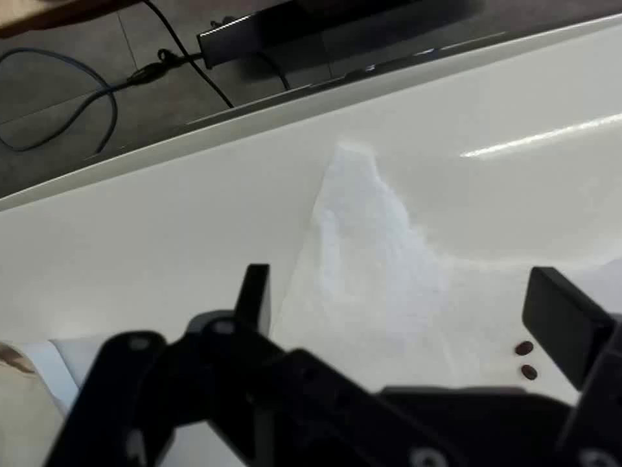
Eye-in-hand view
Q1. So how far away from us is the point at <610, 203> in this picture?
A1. Depth: 0.278 m.

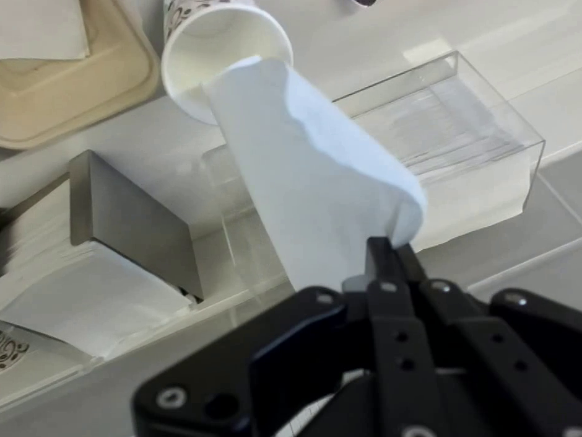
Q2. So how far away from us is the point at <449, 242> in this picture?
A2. Depth: 0.509 m.

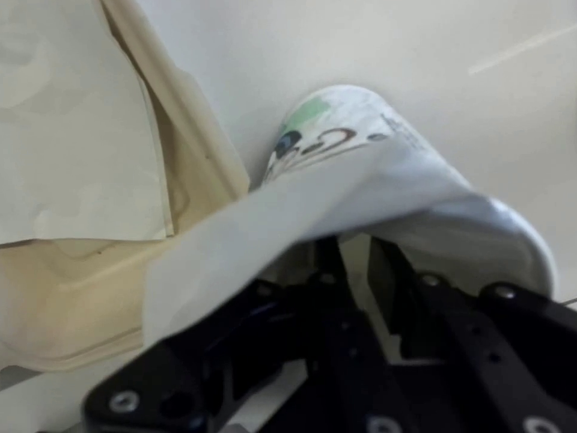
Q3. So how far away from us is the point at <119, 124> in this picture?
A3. Depth: 0.201 m.

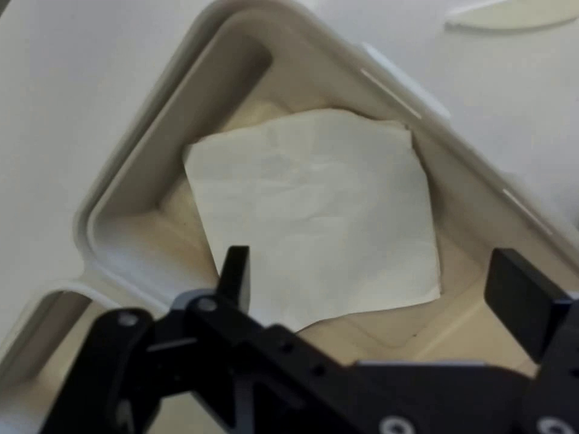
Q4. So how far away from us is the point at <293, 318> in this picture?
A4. Depth: 0.259 m.

